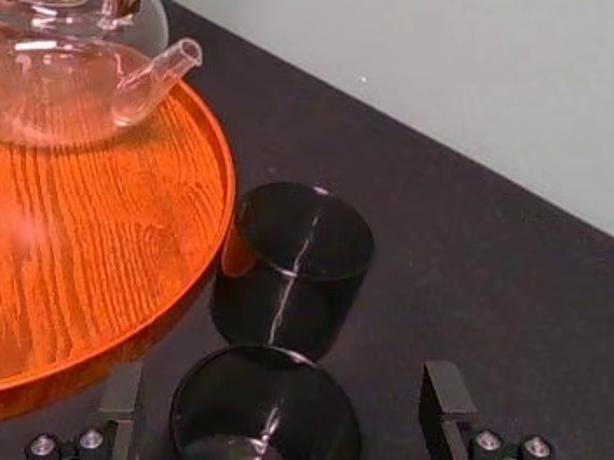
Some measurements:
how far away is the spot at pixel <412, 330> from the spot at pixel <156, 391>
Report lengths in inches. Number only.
5.4

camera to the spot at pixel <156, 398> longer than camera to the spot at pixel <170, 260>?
nope

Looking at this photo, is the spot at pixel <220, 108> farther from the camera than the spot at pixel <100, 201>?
yep

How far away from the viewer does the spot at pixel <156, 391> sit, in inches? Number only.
11.6

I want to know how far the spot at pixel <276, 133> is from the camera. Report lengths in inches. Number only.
18.5

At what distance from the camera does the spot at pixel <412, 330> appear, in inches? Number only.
14.3

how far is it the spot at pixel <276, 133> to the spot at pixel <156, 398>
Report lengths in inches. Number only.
9.1

